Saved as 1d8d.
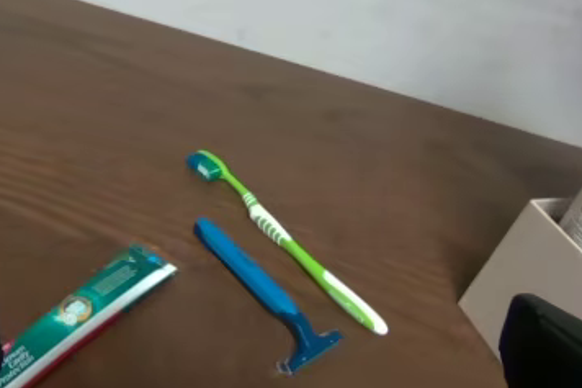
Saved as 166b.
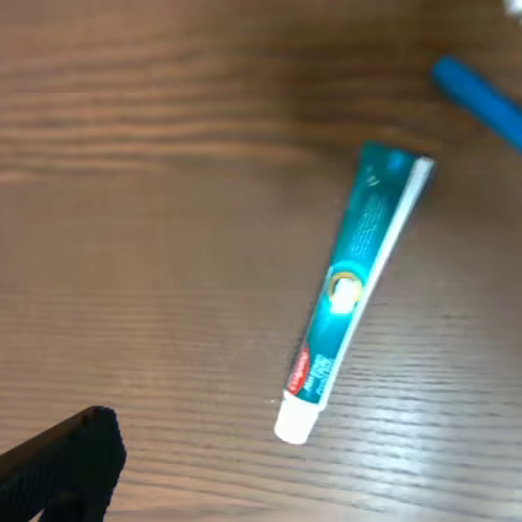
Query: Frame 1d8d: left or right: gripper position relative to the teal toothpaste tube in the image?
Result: right
